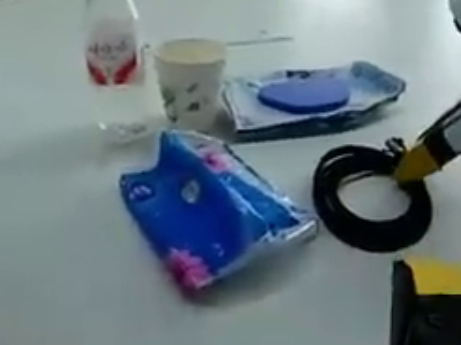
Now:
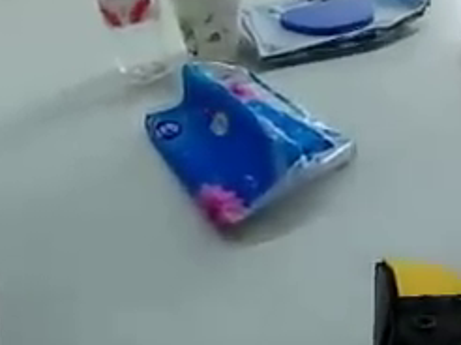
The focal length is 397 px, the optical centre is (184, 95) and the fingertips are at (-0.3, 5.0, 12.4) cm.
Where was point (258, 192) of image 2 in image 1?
[224, 261]
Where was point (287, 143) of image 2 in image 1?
[255, 217]
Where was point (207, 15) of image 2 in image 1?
[189, 85]
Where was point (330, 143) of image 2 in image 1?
[296, 220]
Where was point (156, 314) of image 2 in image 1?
out of view
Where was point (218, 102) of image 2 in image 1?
[191, 170]
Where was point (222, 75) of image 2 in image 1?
[197, 145]
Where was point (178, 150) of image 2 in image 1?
[150, 212]
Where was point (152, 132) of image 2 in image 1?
[126, 191]
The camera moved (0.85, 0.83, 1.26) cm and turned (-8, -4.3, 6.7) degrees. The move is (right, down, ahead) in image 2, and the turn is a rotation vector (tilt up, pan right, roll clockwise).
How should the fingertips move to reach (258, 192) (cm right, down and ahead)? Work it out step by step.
In image 1: (224, 261)
Lens distortion: too large to triangulate
Estimated depth ≈ 23.0 cm
Right of the camera ≈ 4.4 cm
Down from the camera ≈ 5.8 cm
From the fingertips = (right, down, depth) - fingertips = (4.4, 5.8, 23.0) - (-0.3, 5.0, 12.4) = (4.7, 0.8, 10.6) cm
Between the fingers? no
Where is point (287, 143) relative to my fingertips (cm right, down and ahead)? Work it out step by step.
In image 1: (255, 217)
Lens distortion: small
Corrected for the turn = (255, 217) rotated by (8, 4.3, -6.7) degrees = (294, 150)
Disparity in x = 294 - 287 = 7 px, too small to triangulate
Estimated depth ≈ 23.3 cm
Right of the camera ≈ 6.2 cm
Down from the camera ≈ 2.9 cm
From the fingertips = (right, down, depth) - fingertips = (6.2, 2.9, 23.3) - (-0.3, 5.0, 12.4) = (6.5, -2.1, 10.9) cm
Between the fingers? no
